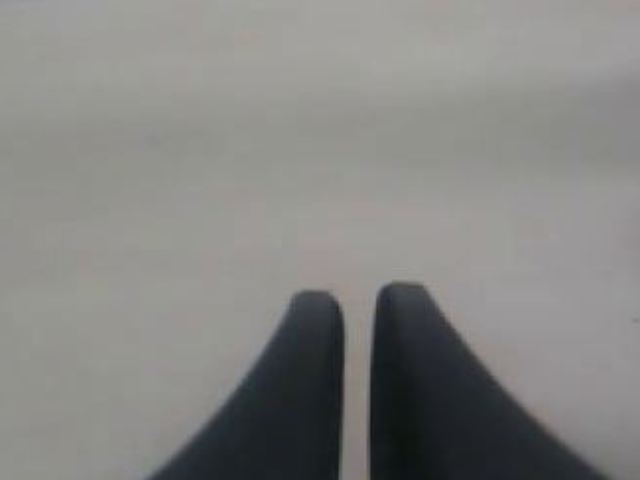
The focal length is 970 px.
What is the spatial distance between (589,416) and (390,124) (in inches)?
8.26

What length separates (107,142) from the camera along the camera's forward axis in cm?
51.3

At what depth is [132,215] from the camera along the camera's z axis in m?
0.458

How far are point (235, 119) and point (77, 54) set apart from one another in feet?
0.461

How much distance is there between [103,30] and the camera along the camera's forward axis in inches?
24.60

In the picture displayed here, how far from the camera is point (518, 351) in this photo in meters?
0.367

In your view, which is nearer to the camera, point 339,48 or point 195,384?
point 195,384

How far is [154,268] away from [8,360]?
69 millimetres

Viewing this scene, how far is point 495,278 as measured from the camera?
0.399 metres

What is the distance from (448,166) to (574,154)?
0.203 feet

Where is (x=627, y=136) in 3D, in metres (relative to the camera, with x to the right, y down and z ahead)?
(0.152, -0.051, 0.472)

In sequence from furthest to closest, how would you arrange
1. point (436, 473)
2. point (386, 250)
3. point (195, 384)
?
1. point (386, 250)
2. point (195, 384)
3. point (436, 473)

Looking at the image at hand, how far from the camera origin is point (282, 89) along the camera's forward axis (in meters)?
0.543

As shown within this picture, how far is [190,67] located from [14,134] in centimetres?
10.8

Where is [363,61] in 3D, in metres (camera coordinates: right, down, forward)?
(0.025, -0.104, 0.560)

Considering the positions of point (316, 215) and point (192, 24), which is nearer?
point (316, 215)

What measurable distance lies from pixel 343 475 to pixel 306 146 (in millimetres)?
202

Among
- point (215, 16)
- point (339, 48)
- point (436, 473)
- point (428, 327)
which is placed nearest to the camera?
point (436, 473)

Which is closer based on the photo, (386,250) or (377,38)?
(386,250)

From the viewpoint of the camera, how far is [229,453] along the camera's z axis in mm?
80

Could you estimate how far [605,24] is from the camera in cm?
57.1

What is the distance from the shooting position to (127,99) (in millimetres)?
548

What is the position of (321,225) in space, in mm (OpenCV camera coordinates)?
(1, -7, 439)
